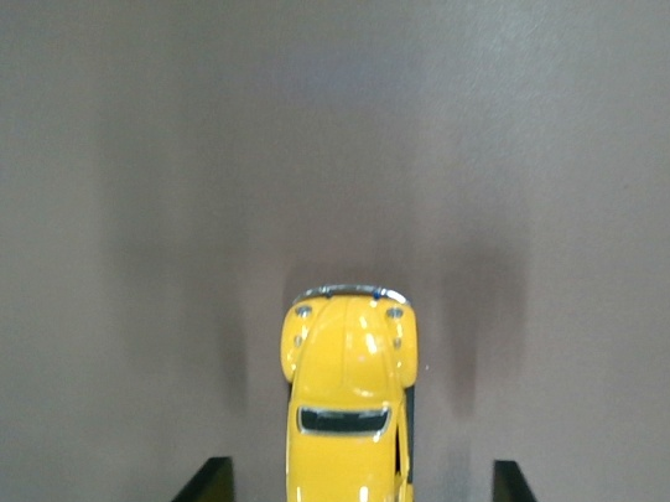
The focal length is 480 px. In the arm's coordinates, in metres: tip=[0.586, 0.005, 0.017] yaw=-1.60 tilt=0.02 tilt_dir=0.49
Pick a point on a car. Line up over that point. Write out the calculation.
Car: at (351, 335)
Spot straight below the gripper: (367, 473)
Gap right in the picture ≈ -0.002 m
Gap up in the picture ≈ 0.051 m
Picture right, in the arm's axes = (cos(yaw), sin(yaw)) = (cos(-1.60), sin(-1.60)) = (-0.029, -1.000)
Picture up, in the arm's axes = (-sin(yaw), cos(yaw)) = (1.000, -0.029)
Move = gap right × picture right + gap up × picture up = -0.002 × (-0.029, -1.000) + 0.051 × (1.000, -0.029) = (0.051, 0.001) m
Target = tip + move = (0.586, 0.005) + (0.051, 0.001) = (0.637, 0.006) m
Distance to move = √(0.051² + 0.001²) = 0.051 m
Lined up to begin with (within 0.02 m)? 0.051 ≥ 0.02, so no
